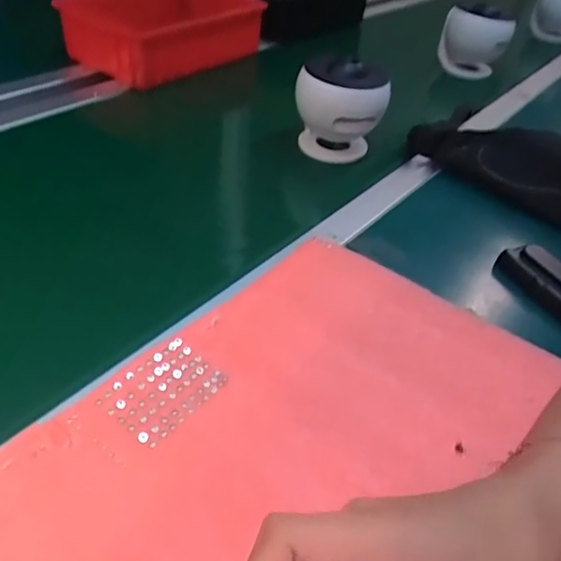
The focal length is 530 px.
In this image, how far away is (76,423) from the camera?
1.162 feet

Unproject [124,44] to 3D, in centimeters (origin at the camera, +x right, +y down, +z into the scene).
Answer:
(-22.9, -34.7, 77.2)

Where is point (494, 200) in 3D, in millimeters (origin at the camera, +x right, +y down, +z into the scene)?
(249, -93, 611)

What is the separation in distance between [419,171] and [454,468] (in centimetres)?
40.1

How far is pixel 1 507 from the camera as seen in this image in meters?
0.306

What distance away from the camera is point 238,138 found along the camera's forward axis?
40.33 inches

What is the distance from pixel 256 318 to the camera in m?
0.444

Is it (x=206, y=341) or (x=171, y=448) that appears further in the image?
(x=206, y=341)

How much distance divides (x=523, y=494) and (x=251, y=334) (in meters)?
0.258

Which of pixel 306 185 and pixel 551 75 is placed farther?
pixel 551 75

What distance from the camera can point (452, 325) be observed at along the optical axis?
0.453 metres

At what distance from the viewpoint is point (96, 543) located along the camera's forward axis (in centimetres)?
30.1

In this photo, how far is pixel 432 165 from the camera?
0.673 metres

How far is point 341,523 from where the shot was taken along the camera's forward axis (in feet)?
0.621

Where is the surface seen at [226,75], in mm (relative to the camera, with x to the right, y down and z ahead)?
(-91, -346, 889)

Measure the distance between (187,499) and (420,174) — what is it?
0.489 m

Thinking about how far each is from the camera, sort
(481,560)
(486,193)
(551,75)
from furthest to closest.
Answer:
(551,75) > (486,193) > (481,560)

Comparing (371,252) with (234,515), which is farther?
(371,252)

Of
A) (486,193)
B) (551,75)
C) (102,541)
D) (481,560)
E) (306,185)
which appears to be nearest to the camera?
(481,560)

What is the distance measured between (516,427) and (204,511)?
9.36 inches

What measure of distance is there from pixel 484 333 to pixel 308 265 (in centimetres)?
16.3

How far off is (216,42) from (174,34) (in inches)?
2.90

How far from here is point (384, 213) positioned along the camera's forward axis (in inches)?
22.63
